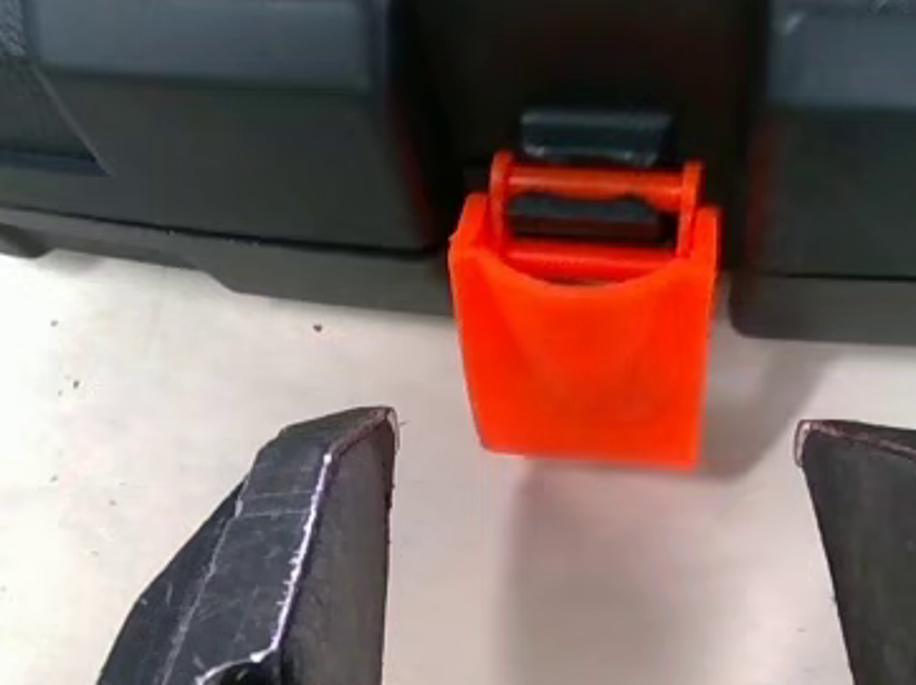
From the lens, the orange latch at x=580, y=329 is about 9.9 cm away.
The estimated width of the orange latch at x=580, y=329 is 2.5 cm.
